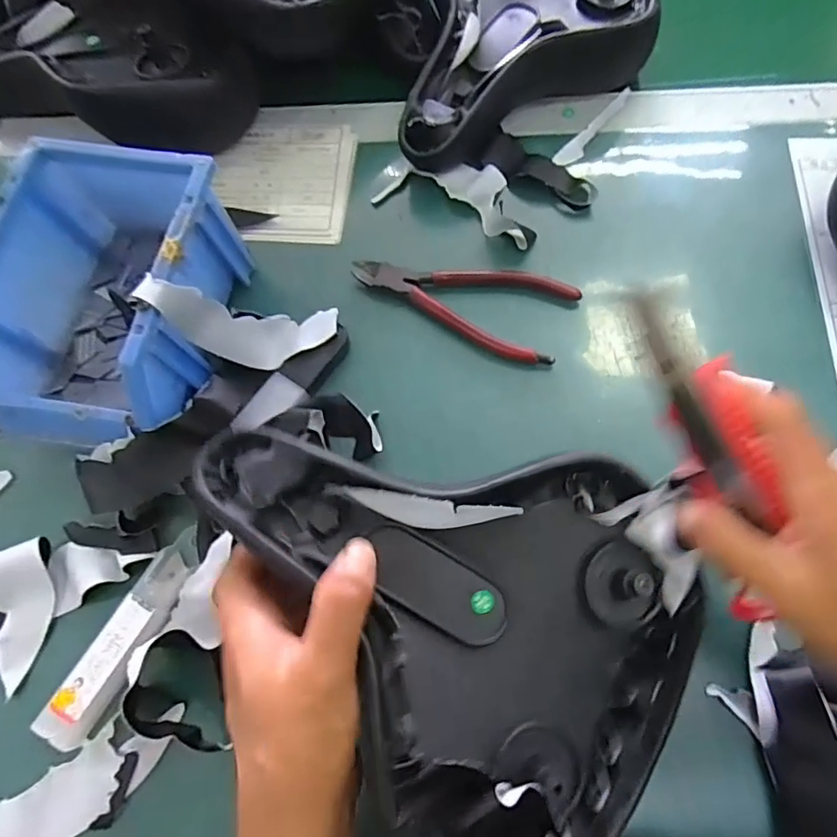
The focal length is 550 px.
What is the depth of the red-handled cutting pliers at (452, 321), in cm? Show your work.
Edge pixels: (353, 263), (581, 299)
True size parallel to the image plane ≈ 16.1 cm
Size in the image = √((581 - 353)² + (299 - 263)²) = 231 px
Distance from the camera = focal length · true size / size in the image = 550 · 16.1 / 231 = 38.3 cm
